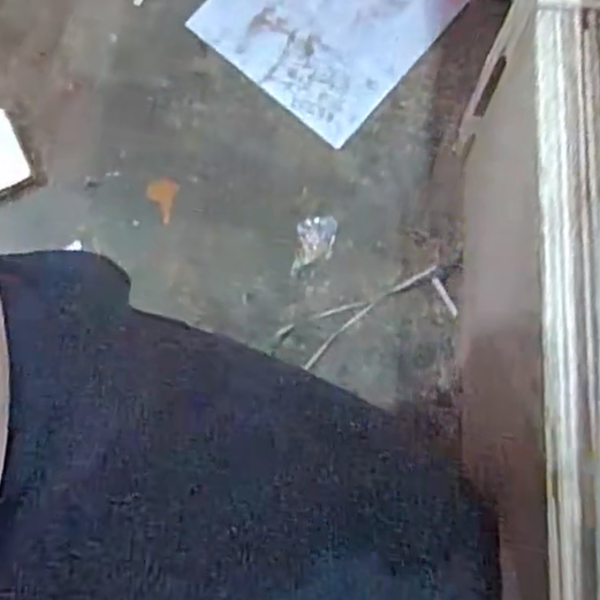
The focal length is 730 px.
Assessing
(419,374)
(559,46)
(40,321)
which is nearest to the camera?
(559,46)

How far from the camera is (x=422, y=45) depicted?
712 mm

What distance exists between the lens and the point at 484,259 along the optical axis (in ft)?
2.242

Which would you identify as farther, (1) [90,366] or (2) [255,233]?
(2) [255,233]

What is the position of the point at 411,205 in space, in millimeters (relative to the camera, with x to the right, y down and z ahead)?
(109, -92, 705)

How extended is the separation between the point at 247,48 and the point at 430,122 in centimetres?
20.1

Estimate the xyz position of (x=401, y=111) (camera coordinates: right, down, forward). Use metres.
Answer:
(0.100, -0.187, 0.712)

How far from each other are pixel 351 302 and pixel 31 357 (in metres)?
0.320

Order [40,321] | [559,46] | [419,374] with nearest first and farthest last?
[559,46] → [40,321] → [419,374]

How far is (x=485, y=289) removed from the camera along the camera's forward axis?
681 millimetres

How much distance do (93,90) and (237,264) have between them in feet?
0.762

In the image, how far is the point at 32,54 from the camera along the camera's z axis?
2.414ft

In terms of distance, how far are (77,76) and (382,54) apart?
310 millimetres

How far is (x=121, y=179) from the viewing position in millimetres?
716

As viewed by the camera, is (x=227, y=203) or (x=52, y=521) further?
(x=227, y=203)

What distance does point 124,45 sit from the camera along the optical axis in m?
0.734

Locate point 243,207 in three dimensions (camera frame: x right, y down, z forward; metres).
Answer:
(-0.055, -0.091, 0.714)

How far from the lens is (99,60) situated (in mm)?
734

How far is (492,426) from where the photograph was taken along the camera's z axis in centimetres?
65.3

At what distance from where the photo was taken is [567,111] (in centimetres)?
40.9

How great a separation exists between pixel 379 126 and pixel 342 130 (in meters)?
0.037

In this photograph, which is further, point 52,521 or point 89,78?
point 89,78

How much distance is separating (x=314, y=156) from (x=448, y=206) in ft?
0.458
